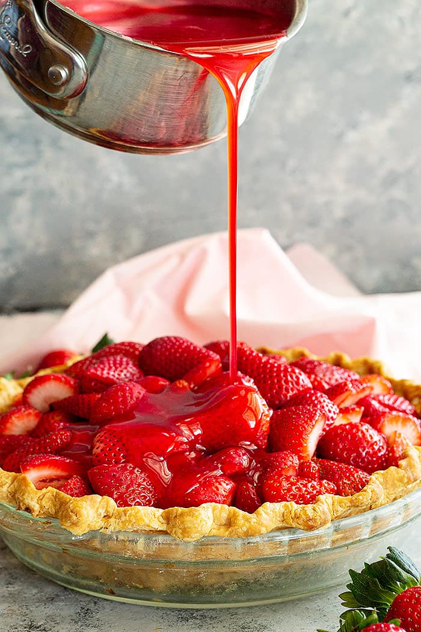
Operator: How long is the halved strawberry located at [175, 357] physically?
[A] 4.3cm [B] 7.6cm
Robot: A
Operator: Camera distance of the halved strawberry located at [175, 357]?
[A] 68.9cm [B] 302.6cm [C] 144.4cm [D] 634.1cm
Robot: A
